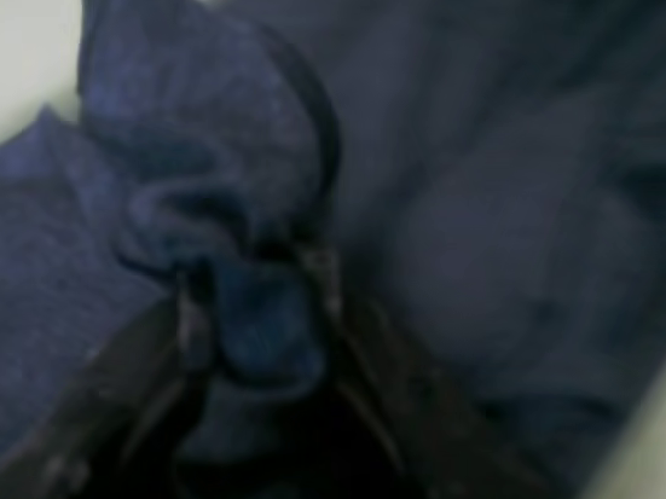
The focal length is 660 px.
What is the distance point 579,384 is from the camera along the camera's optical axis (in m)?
0.152

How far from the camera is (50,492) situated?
65 mm

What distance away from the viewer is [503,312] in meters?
0.152

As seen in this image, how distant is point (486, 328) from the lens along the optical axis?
151 mm

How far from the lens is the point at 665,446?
0.180 meters

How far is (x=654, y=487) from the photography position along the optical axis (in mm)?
177

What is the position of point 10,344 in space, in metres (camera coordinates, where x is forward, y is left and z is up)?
(0.138, 0.072, -0.021)

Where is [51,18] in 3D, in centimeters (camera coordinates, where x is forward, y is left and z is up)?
(19.6, 8.4, 6.8)

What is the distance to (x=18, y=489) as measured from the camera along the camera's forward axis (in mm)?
65

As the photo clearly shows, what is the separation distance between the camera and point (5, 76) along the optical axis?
188mm

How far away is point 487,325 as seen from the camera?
0.496 feet
